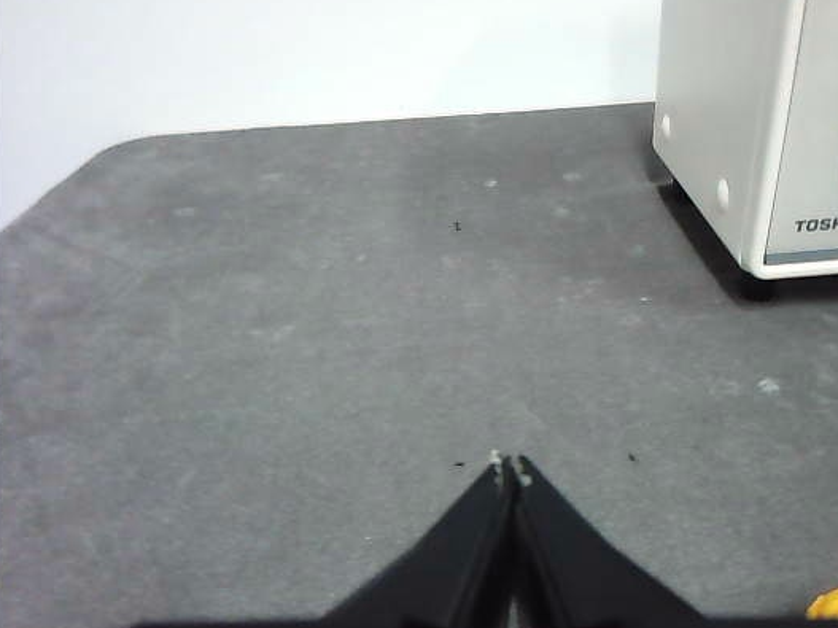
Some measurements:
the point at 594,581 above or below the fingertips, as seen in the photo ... Below.
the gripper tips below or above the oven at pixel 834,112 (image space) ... Below.
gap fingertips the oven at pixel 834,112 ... 28.5cm.
